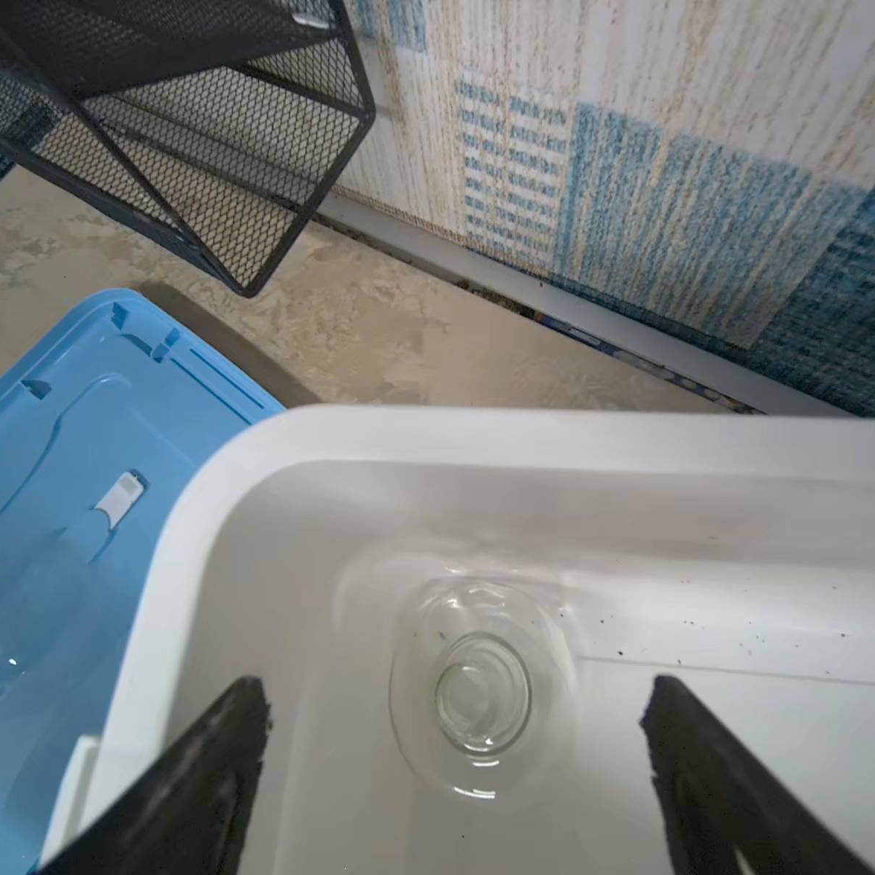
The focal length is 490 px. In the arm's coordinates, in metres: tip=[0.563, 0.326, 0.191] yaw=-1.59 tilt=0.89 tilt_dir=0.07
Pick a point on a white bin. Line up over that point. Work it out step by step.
White bin: at (523, 440)
Where the gripper would land: (487, 684)
Offset right in the image ≈ 0.016 m
Offset up in the image ≈ 0.048 m
Image right, in the arm's axes = (cos(yaw), sin(yaw)) = (cos(-1.59), sin(-1.59)) = (-0.019, -1.000)
Image up, in the arm's axes = (-sin(yaw), cos(yaw)) = (1.000, -0.019)
Move = offset right × image right + offset up × image up = 0.016 × (-0.019, -1.000) + 0.048 × (1.000, -0.019) = (0.048, -0.017) m
Goal = tip + move = (0.563, 0.326) + (0.048, -0.017) = (0.611, 0.309) m
Distance to move = √(0.048² + (-0.017)²) = 0.051 m
Lined up to begin with (within 0.02 m)? 0.051 ≥ 0.02, so no
